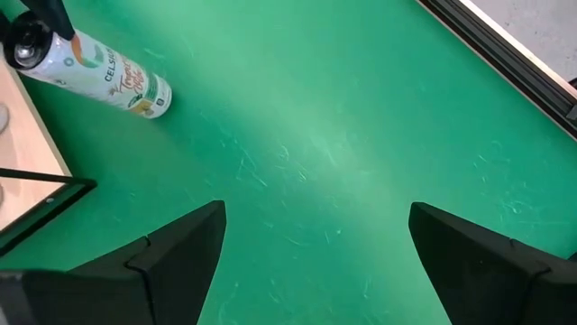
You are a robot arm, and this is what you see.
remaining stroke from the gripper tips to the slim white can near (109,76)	20.5cm
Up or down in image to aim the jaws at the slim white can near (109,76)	up
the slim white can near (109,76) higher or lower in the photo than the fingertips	higher
